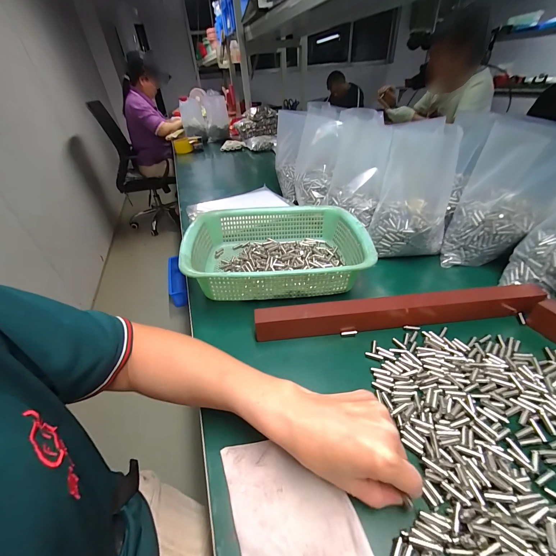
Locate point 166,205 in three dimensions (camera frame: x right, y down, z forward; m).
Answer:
(-1.017, -0.663, 2.419)

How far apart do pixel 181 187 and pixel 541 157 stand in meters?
0.886

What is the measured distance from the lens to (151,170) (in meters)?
2.071

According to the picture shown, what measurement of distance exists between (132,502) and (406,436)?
13.09 inches

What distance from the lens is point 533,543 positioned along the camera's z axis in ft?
0.620

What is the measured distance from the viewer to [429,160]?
0.460 m

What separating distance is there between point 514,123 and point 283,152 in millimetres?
527

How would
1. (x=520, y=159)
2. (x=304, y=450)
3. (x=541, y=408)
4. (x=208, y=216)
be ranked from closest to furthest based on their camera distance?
(x=304, y=450), (x=541, y=408), (x=520, y=159), (x=208, y=216)

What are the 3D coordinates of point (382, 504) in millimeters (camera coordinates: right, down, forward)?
(80, 173, 204)

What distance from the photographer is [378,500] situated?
20.2 centimetres

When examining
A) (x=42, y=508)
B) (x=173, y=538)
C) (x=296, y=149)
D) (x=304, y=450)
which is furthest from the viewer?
(x=296, y=149)

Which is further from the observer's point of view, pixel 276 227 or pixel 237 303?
pixel 276 227

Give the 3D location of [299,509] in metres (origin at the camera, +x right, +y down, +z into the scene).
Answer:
(0.018, 0.189, 0.217)

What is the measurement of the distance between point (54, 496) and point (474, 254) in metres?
0.594

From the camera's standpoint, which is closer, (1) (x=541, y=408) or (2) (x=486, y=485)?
(2) (x=486, y=485)

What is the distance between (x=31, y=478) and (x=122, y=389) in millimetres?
143

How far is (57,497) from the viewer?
0.158m

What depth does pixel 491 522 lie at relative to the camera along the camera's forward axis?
0.652 ft

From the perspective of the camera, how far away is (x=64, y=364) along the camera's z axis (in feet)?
0.697

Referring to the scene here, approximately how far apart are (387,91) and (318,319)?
4.126 ft

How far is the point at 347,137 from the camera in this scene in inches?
21.29

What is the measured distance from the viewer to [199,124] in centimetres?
148.8

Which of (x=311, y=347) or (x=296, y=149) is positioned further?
(x=296, y=149)
